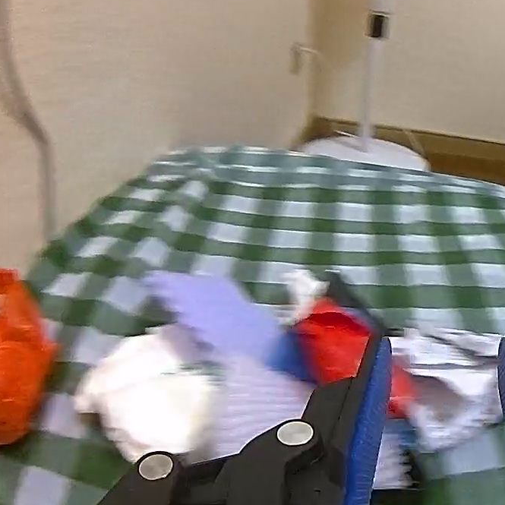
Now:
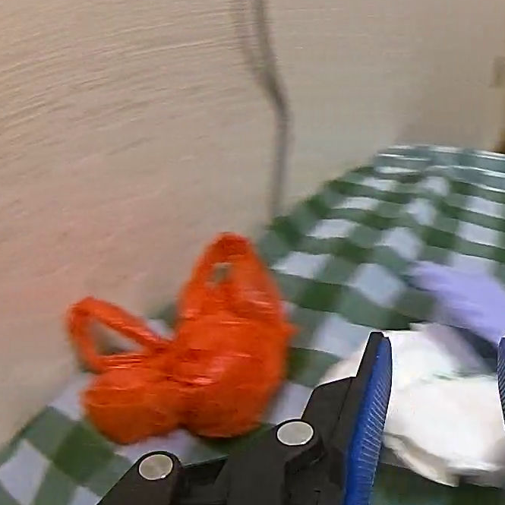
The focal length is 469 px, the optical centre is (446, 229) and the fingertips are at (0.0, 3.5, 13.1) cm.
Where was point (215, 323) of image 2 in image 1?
out of view
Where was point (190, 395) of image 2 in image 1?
out of view
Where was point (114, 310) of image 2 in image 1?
out of view
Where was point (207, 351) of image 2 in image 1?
out of view
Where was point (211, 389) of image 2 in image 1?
out of view
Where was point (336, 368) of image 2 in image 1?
[91, 376]
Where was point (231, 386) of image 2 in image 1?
out of view
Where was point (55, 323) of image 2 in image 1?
out of view
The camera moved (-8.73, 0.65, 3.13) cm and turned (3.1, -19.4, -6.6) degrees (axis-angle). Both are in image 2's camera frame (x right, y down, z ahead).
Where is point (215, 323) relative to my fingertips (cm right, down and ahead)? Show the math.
Same point in image 1: out of view, so can't triangulate
Depth ~ 20.0 cm
Right of the camera ~ -11.0 cm
Down from the camera ~ 4.4 cm
Offset = (right, down, depth) - fingertips = (-11.0, 4.4, 20.0) - (0.0, 3.5, 13.1) = (-11.0, 0.9, 6.9) cm
Between the fingers? no
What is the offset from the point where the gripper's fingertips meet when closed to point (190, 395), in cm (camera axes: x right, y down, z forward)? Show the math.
Same point in image 1: out of view, so can't triangulate
Depth ~ 16.7 cm
Right of the camera ~ -10.8 cm
Down from the camera ~ 7.0 cm
Offset = (right, down, depth) - fingertips = (-10.8, 7.0, 16.7) - (0.0, 3.5, 13.1) = (-10.8, 3.5, 3.6) cm
Between the fingers? no
